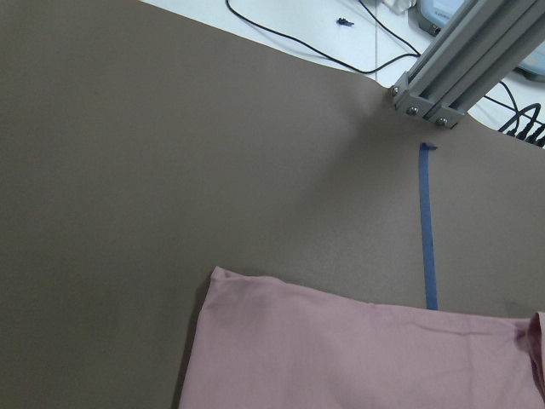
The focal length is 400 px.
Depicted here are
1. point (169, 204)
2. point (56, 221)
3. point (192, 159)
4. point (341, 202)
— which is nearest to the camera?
point (56, 221)

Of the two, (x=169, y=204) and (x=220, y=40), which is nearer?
(x=169, y=204)

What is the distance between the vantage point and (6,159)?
0.815 feet

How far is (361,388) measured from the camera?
0.819 ft

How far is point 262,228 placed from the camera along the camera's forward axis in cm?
28.0

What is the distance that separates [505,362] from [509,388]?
0.059 ft

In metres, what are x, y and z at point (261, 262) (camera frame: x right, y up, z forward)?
(-0.008, -0.038, 0.268)

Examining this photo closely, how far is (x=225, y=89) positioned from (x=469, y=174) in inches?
9.41

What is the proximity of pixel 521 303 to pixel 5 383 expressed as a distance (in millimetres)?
358

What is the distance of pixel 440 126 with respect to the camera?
392 mm

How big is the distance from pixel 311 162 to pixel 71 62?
198mm

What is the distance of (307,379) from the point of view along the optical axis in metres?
0.242

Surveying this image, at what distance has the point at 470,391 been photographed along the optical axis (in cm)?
27.1

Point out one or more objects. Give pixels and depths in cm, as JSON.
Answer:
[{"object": "aluminium post", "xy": [459, 67], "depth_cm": 32.8}]

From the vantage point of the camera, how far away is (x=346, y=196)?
31.6 centimetres

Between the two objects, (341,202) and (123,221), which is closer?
(123,221)

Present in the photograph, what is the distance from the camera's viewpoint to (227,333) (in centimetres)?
24.0

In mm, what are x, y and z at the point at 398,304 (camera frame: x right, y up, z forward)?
(90, -70, 285)
